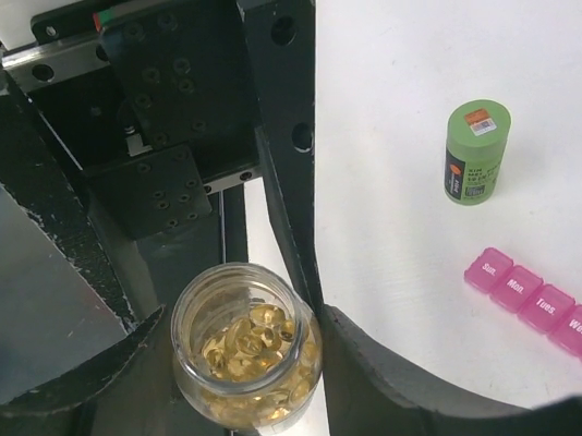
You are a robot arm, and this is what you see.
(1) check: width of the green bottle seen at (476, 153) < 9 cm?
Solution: Yes
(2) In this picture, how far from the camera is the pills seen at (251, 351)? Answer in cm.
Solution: It's 15.7 cm away.
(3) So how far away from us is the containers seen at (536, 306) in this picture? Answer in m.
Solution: That's 0.370 m.
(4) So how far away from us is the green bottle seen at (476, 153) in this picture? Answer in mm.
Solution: The depth is 363 mm.
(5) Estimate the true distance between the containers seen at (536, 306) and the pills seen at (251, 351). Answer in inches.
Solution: Looks like 12.9 in.
